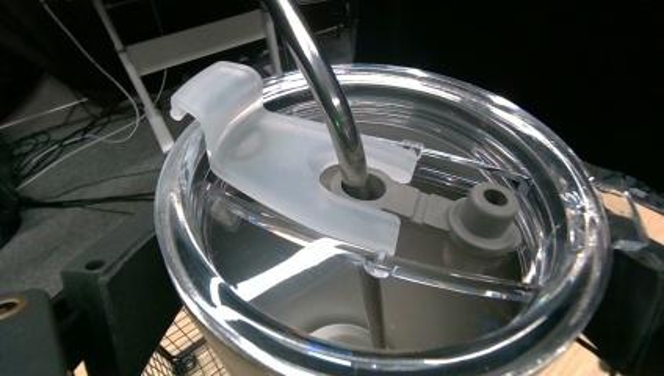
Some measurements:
[request] How far off is point <0, 151> from whoever took this picture? Report lengths in m.
[reply] 1.54
[request] Not the pixel distance, the real one: how far is point <147, 86> from point <32, 124>? Report lengths in m.
[reply] 0.62
[request] Using depth, how far is point <68, 52> from point <0, 151>? Report lengths in m.
[reply] 0.54
[request] How far away from the viewer does point <237, 57> sit? Report lengths in m.
[reply] 2.08
[request] Quick one: depth of point <101, 162>? Report lengths in m.
[reply] 1.60
[request] Depth to point <32, 124>, please. Report lengths in m.
[reply] 1.78
[request] depth check: point <68, 52> vs point <147, 86>, which is farther
[reply] point <147, 86>
